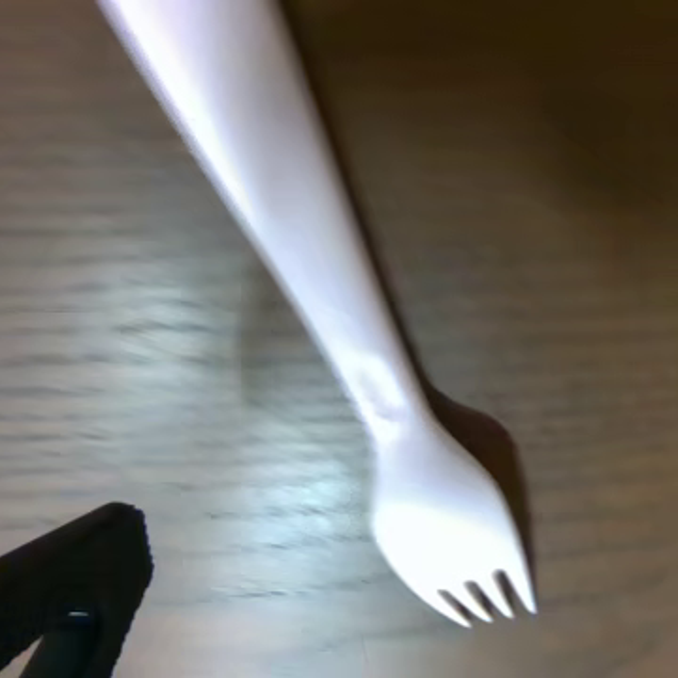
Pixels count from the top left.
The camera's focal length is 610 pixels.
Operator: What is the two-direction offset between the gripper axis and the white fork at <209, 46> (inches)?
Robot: Left 1.2 inches, up 2.9 inches
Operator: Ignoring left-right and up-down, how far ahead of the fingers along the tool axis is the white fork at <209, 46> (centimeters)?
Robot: 2.9 centimeters
